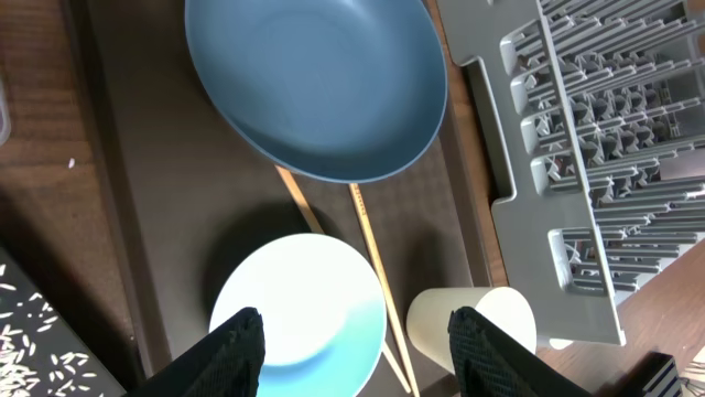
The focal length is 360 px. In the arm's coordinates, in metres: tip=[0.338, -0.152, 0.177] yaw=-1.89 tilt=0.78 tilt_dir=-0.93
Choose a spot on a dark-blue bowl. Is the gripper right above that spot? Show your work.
Dark-blue bowl: pixel (322, 70)
Going straight down, the gripper lands at: (238, 285)
Gap right in the image ≈ 0.065 m
Gap up in the image ≈ 0.173 m
Image right, in the arm's axes = (cos(yaw), sin(yaw)) = (cos(-1.89), sin(-1.89)) = (-0.314, -0.949)
Image up, in the arm's axes = (-sin(yaw), cos(yaw)) = (0.949, -0.314)
Move = gap right × image right + gap up × image up = 0.065 × (-0.314, -0.949) + 0.173 × (0.949, -0.314) = (0.144, -0.116) m
New position = tip + move = (0.338, -0.152) + (0.144, -0.116) = (0.482, -0.268) m
Length of the move = √(0.144² + (-0.116)²) = 0.185 m
Lined up (within 0.02 m)? 0.185 ≥ 0.02, so no
